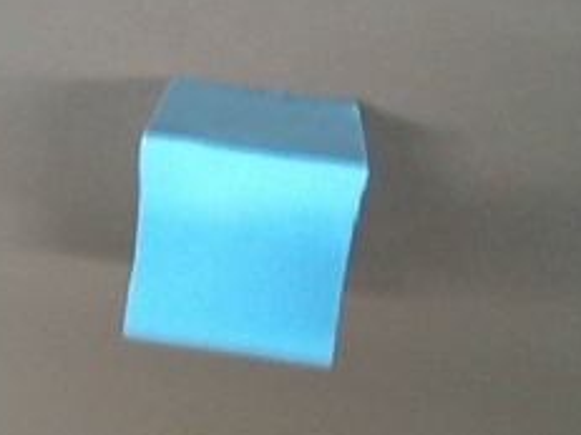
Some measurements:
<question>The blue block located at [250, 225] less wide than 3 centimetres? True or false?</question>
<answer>False.</answer>
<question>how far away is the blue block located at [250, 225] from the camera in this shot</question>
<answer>~0.26 metres.</answer>
